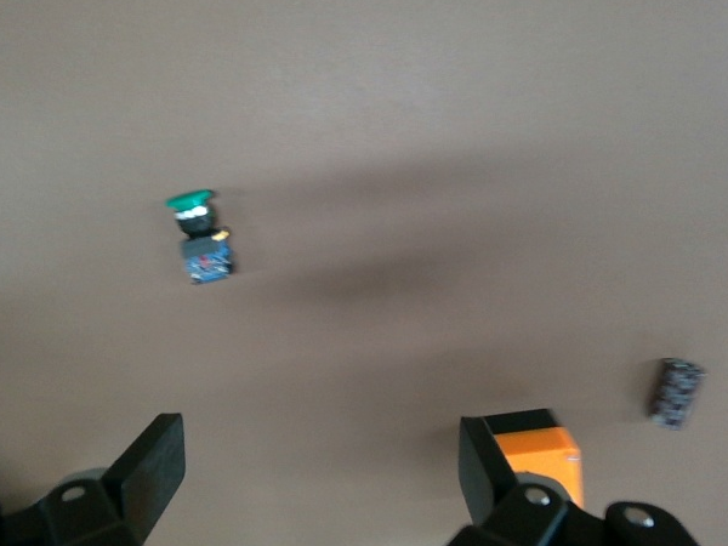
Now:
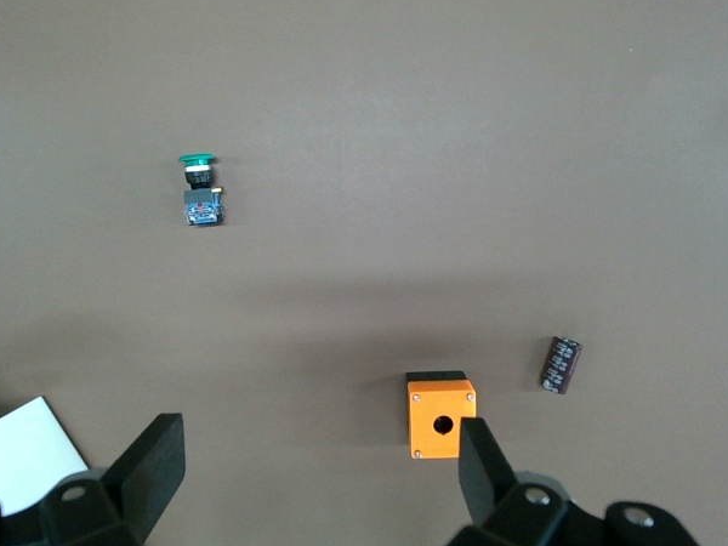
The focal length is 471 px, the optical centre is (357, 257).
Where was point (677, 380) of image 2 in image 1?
out of view
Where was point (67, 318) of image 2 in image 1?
[74, 396]
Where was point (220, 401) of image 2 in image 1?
[265, 466]
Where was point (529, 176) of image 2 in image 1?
[627, 165]
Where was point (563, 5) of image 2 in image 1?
out of view
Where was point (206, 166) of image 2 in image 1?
[204, 208]
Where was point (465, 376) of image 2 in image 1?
[553, 419]
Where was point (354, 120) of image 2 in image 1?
[387, 119]
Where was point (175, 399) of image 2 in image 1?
[214, 470]
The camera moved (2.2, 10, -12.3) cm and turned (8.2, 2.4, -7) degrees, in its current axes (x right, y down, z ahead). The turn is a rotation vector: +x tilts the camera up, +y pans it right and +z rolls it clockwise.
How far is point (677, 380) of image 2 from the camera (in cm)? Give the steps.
In image 1: out of view, so can't triangulate
Depth ≈ 56.8 cm
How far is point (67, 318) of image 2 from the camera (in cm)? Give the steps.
In image 1: (74, 396)
Lens distortion: small
Corrected for the turn = (74, 396) rotated by (-8.2, -2.4, 7) degrees = (11, 437)
Shift in y = 437 − 318 = 119 px
Pixels from centre = 437 − 257 = 180 px
Depth = (focal length × move down − pixels from centre × move ahead) / shift = (471 × 10 − 180 × (-12.3)) / 119 = (4710 − (-2214)) / 119 = 6924 / 119 = 58.2 cm
